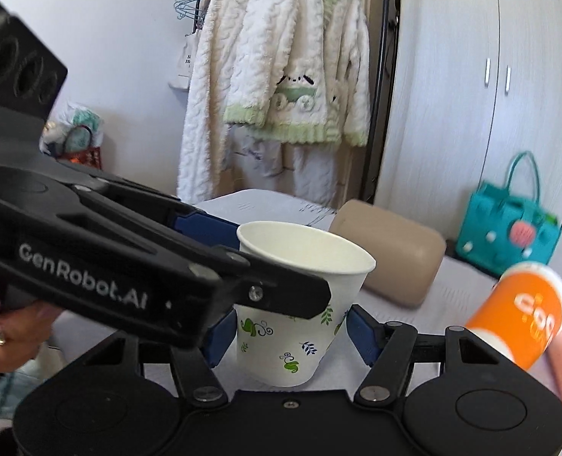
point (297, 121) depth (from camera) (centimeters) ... 71.6
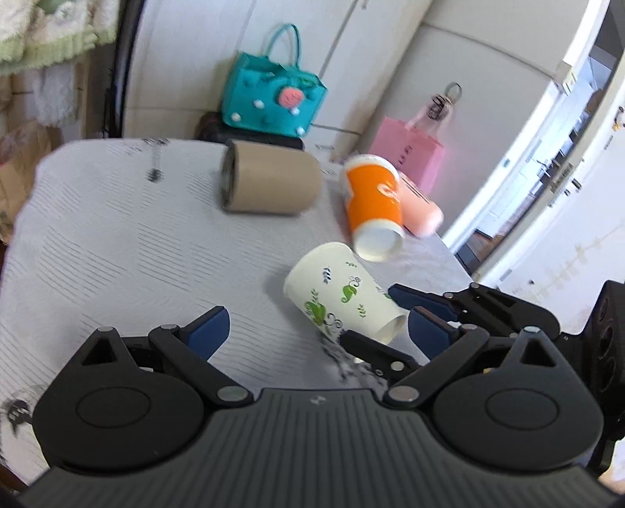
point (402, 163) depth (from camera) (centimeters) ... 102.5
